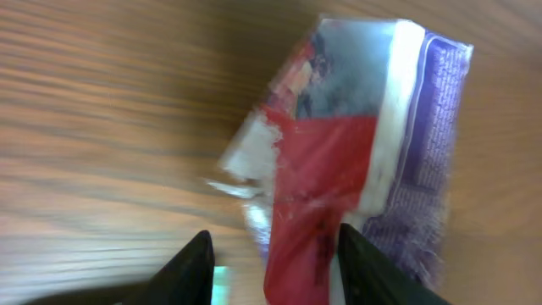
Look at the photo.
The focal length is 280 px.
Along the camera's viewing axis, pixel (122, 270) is 6.7 inches out.
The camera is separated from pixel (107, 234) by 6.6 inches.
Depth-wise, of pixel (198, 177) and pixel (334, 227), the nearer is pixel (334, 227).
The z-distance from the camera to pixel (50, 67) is 6.4 inches.
